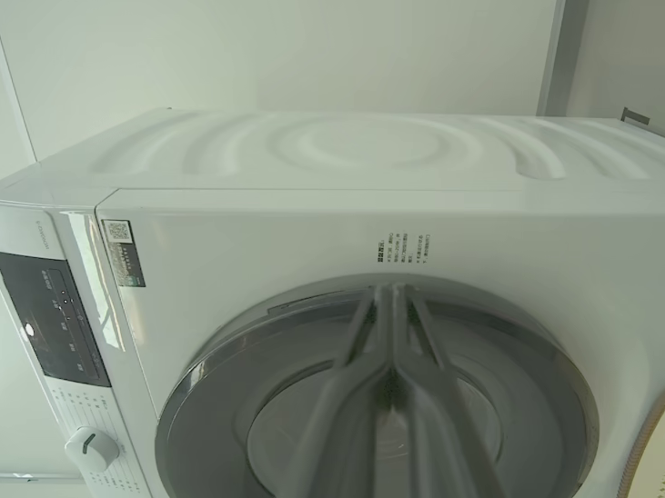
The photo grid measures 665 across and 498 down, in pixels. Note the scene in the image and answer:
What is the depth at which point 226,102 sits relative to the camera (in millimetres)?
949

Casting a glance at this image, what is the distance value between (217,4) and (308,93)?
22.5 centimetres

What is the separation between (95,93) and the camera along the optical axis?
955mm

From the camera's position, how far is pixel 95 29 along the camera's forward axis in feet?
3.00

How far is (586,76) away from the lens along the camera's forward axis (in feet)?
2.42

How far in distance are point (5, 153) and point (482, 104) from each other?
1.02m

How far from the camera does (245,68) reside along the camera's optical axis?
3.052 feet

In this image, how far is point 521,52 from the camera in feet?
3.01

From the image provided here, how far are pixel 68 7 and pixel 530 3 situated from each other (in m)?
0.89

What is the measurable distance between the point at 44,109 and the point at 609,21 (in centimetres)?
105.5

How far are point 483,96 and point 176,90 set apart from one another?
63.3 cm

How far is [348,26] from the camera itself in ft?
2.97

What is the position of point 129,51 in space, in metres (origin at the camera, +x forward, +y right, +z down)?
(0.927, -0.391, -0.382)

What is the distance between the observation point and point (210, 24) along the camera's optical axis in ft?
2.97

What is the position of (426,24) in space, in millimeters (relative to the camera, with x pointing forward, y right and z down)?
(904, 187, -447)

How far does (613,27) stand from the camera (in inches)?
25.87

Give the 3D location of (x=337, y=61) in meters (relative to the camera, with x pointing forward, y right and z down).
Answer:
(0.924, 0.013, -0.375)

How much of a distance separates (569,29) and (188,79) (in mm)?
733
